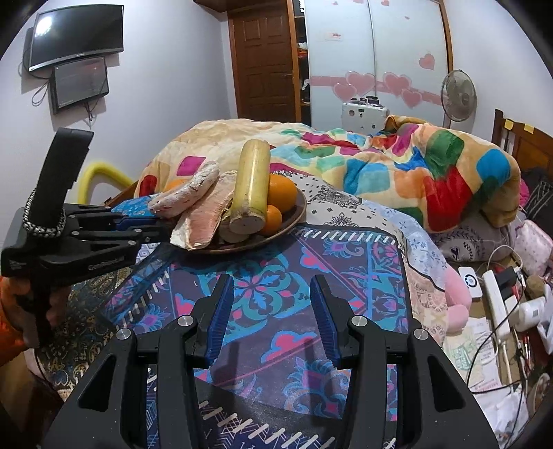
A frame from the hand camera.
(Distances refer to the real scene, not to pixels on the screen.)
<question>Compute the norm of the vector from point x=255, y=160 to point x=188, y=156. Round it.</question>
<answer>52 cm.</answer>
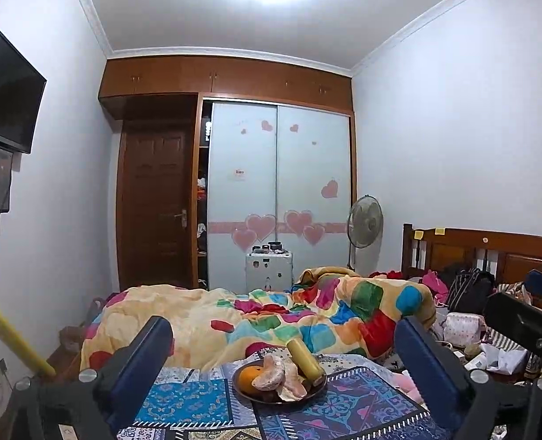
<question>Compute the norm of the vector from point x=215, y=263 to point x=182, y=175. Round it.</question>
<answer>110 cm.</answer>
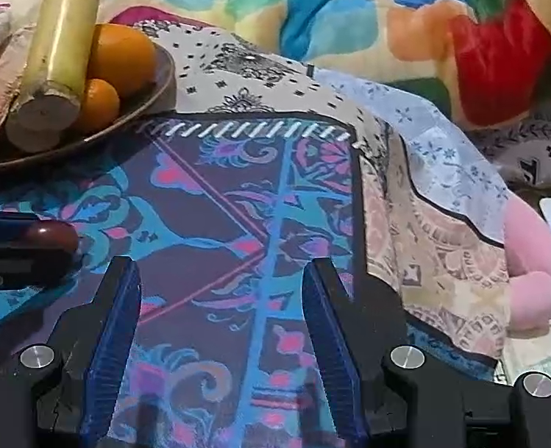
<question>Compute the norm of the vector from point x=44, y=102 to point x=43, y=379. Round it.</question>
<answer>16 cm.</answer>
